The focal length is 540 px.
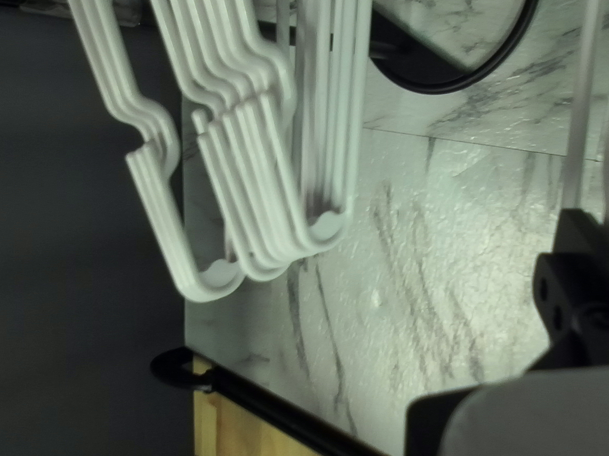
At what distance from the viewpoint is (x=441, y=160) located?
435mm

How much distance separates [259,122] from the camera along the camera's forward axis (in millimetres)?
224

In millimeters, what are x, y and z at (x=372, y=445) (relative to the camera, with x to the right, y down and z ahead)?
(67, 217, 533)

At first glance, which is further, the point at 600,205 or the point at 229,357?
the point at 229,357

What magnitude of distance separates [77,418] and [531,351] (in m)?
0.604

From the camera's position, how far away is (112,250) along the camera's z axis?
0.751m

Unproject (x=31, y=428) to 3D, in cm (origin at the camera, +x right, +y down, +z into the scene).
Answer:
(-33.3, 24.8, 71.2)

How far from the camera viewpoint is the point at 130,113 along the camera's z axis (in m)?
0.259

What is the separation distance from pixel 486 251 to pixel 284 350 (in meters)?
0.272

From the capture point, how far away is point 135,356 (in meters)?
0.796

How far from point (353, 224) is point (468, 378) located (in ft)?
0.564

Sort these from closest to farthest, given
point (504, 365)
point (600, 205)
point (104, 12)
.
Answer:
1. point (104, 12)
2. point (600, 205)
3. point (504, 365)

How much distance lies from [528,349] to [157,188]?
29.8 centimetres

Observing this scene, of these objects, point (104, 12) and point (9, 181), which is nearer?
point (104, 12)

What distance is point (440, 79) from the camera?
418 millimetres

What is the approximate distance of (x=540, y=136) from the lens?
14.82 inches

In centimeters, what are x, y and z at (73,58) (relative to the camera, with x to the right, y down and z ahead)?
(-26.3, -19.4, 68.5)

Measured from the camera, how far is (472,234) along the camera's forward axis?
42.5 centimetres

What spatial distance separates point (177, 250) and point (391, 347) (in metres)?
0.280

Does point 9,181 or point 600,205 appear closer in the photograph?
point 600,205

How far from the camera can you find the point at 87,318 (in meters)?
0.741

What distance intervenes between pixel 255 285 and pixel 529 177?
0.332 m

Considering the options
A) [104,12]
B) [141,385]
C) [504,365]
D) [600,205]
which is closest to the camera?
[104,12]
